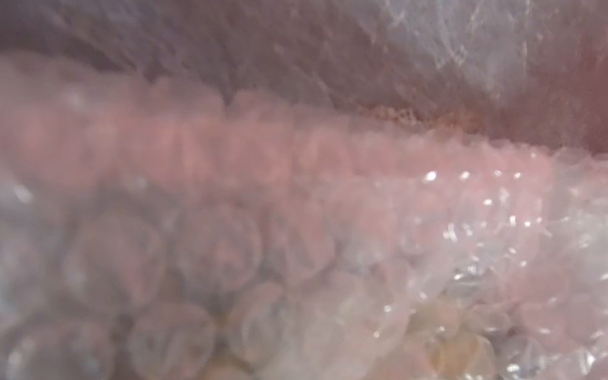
* **camera depth of the spot at 301,2:** 3.2 in
* **the spot at 301,2 to the spot at 254,9 dist:** 0.4 in
* **the spot at 538,90 distance to camera:** 5.2 in
* **nearer the camera, the spot at 254,9 or the spot at 448,3:** The spot at 254,9
* **3D distance between the spot at 448,3 and the spot at 308,7:** 1.5 in
* **the spot at 458,11 → the spot at 510,120 length:** 1.4 in
